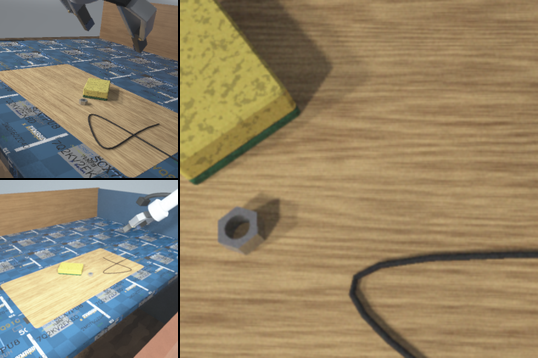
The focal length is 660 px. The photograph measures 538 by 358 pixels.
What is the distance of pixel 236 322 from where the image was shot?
12.50 inches

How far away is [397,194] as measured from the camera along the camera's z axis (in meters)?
0.324

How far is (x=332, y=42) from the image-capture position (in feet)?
1.226

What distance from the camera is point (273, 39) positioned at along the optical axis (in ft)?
1.264

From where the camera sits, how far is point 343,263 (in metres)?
0.316
